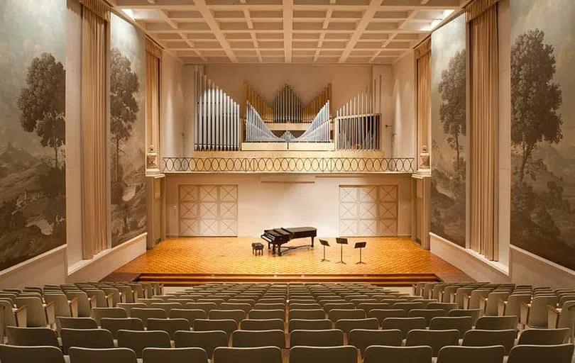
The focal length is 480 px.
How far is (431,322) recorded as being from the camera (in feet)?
15.1

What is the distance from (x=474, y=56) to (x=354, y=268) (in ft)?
20.9

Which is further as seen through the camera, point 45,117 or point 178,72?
point 178,72

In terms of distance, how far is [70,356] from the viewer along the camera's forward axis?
3.21 m

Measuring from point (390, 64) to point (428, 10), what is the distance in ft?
22.6

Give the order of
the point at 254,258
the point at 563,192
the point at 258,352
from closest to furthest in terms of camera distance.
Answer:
1. the point at 258,352
2. the point at 563,192
3. the point at 254,258

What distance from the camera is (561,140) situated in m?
8.12

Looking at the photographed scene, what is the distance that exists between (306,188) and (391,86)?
576cm

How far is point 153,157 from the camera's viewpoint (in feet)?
52.9

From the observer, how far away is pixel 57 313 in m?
5.89

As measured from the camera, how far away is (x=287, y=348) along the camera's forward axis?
4352 mm

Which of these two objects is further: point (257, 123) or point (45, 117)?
point (257, 123)

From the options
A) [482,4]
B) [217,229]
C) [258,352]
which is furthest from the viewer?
[217,229]

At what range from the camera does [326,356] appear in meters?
3.21

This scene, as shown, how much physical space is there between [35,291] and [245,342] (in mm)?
4508

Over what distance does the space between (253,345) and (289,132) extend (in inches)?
635

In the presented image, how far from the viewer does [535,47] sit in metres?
8.98

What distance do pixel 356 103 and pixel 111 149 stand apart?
1079 centimetres

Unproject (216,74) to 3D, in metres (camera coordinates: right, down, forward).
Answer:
(-3.03, -4.53, 20.53)

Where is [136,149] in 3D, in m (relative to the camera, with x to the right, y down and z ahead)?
(-4.54, -0.95, 14.56)

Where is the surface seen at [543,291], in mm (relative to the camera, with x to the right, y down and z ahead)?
(3666, 1581, 6930)

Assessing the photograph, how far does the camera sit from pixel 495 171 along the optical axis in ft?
37.0
